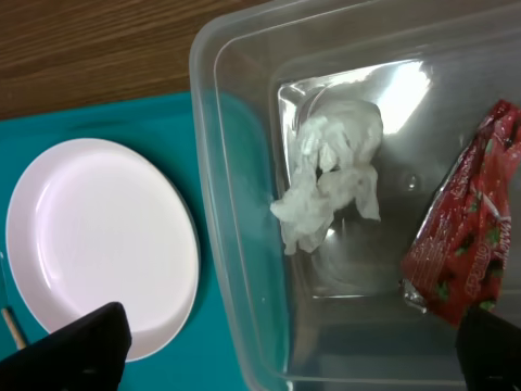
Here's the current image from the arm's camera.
Q: The gripper needs to line up with the white tissue seen at (341,134); what side-to-side move does that take in cm? Format: JSON Count right as positive.
A: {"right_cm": 2.7}
Q: From the end effector's own viewpoint, up or down to point at the white tissue seen at (341,134)? Format: JSON
A: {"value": "up"}
Q: Does reaching the teal tray seen at (148,124) mean moving the hand left or right? Format: JSON
A: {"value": "left"}
Q: How far should you strafe to line up with the white plate seen at (102,242) in cm? Format: JSON Use signs: + is right.
A: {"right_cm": -16.3}
Q: Would a 50 cm advance of the TCP along its approach vector fall short of the teal tray seen at (148,124)? Format: JSON
A: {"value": false}
